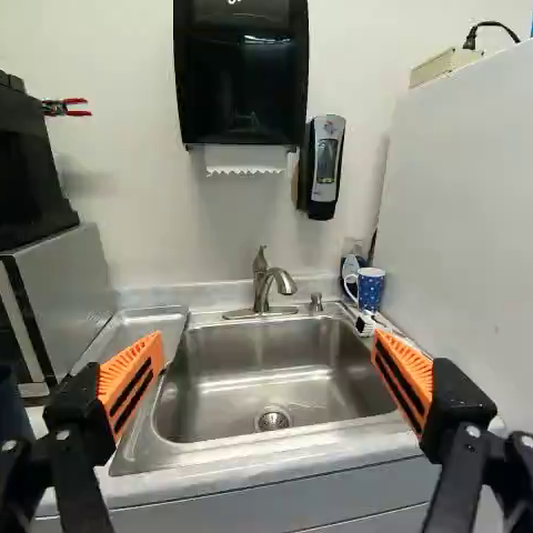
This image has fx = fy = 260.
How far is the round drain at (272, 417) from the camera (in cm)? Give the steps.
True size ≈ 9.7 cm
Endpoints: (256, 420), (289, 416)
Size in pixels = √((289 - 256)² + (420 - 416)²) = 33 px
Depth = focal length · true size / size in pixels = 260 · 9.7 / 33 = 76.4 cm
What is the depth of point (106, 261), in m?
0.877
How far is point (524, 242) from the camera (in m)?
0.452
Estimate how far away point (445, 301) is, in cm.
64.3
